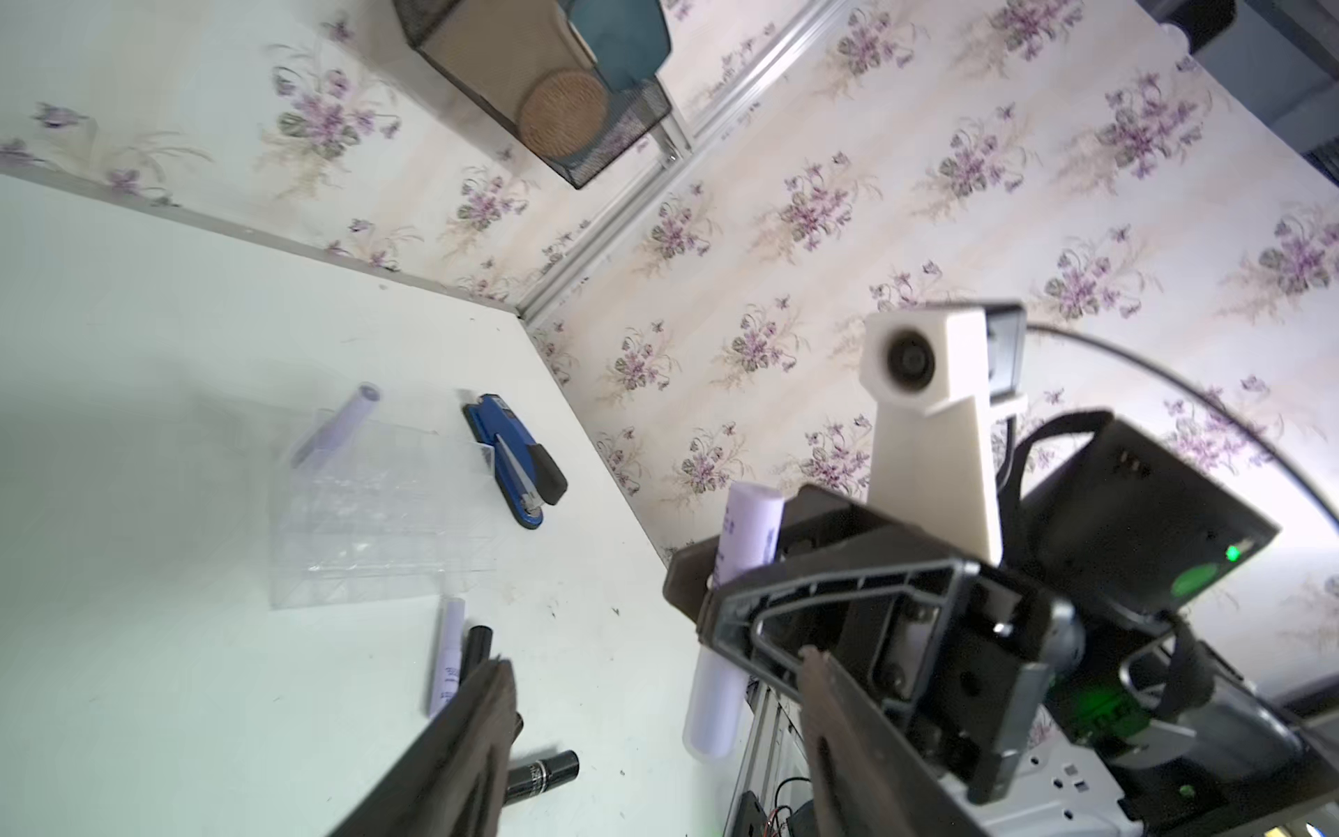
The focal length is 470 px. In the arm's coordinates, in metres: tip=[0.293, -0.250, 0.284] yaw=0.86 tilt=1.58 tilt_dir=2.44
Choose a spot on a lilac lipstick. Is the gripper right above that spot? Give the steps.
Lilac lipstick: pixel (349, 420)
Spot straight below the gripper: below the picture
Error right in the picture: about -0.090 m
Error up in the picture: about 0.213 m
Picture right, in the arm's axes = (cos(yaw), sin(yaw)) = (cos(0.86), sin(0.86)) = (0.652, 0.758)
Picture up, in the arm's axes = (-sin(yaw), cos(yaw)) = (-0.758, 0.652)
Move = error right * picture right + error up * picture up = -0.090 * (0.652, 0.758) + 0.213 * (-0.758, 0.652) = (-0.220, 0.071) m
New position = tip + move = (0.293, -0.250) + (-0.220, 0.071) = (0.073, -0.179) m
Distance to move = sqrt((-0.220)^2 + 0.071^2) = 0.231 m
Lined up (within 0.02 m)? 0.231 >= 0.02, so no
